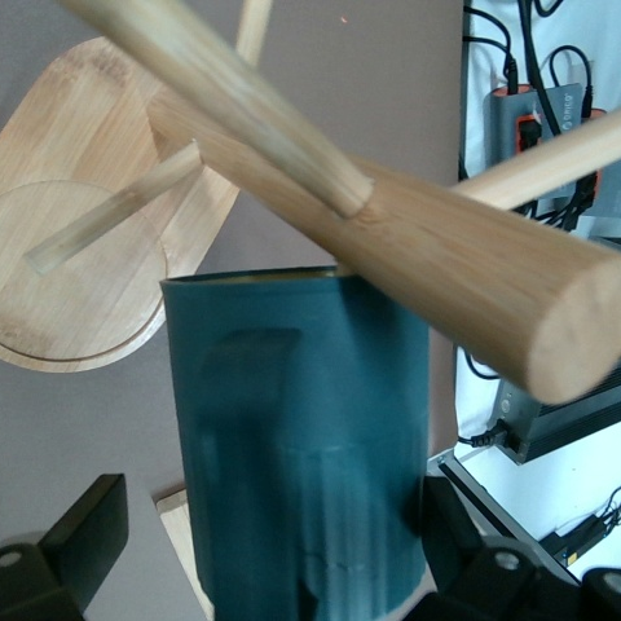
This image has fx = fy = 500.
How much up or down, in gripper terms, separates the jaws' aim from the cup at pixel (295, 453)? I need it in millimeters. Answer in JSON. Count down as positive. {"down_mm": -36}
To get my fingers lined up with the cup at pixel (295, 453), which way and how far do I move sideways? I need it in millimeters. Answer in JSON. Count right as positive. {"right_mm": 8}
